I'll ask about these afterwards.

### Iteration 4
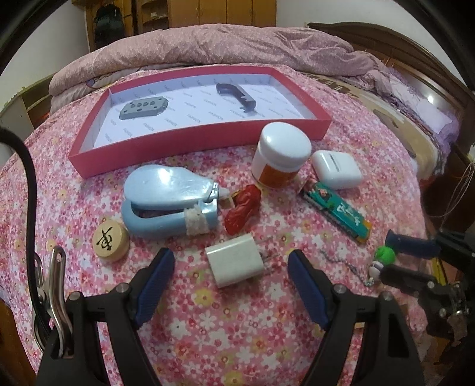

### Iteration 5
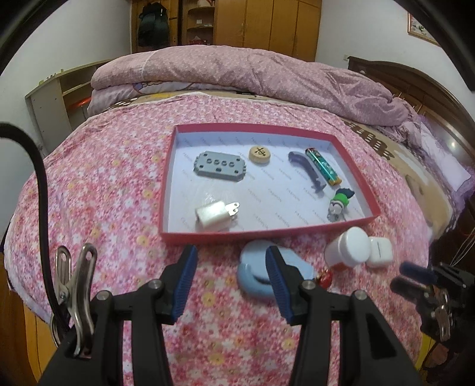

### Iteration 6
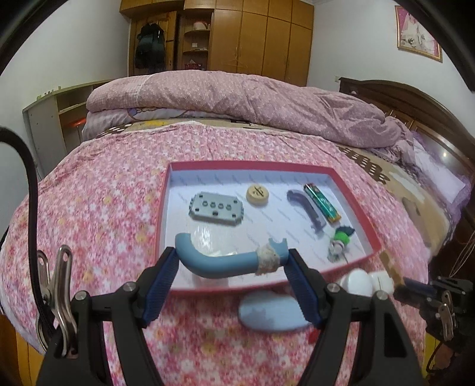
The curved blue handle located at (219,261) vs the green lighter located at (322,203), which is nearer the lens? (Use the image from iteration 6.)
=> the curved blue handle
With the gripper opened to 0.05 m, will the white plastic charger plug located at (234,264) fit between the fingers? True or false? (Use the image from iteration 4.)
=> true
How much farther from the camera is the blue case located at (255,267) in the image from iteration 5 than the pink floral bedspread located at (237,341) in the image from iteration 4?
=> 0.071 m
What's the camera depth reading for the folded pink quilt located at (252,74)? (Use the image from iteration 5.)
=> ~0.589 m
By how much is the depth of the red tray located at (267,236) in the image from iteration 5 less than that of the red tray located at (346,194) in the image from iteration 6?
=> 0.083 m
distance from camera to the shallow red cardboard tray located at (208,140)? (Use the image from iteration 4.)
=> ~0.154 m
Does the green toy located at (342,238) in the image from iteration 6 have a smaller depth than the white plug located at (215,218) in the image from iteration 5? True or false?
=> false
